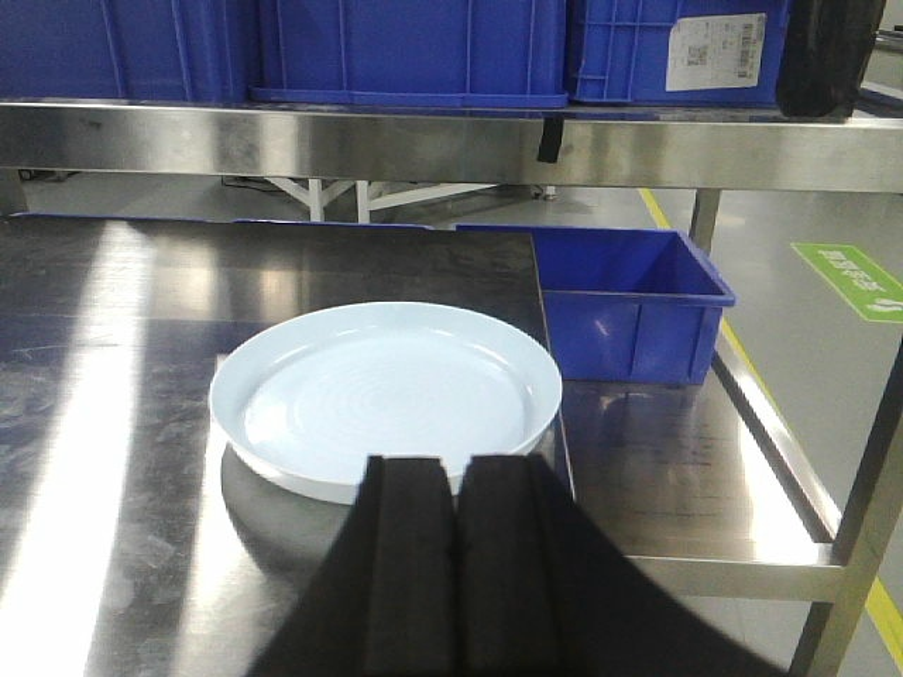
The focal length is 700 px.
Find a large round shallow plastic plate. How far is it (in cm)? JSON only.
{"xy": [346, 384], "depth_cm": 39.8}
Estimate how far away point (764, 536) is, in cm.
85.8
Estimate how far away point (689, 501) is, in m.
0.916
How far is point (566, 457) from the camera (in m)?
0.348
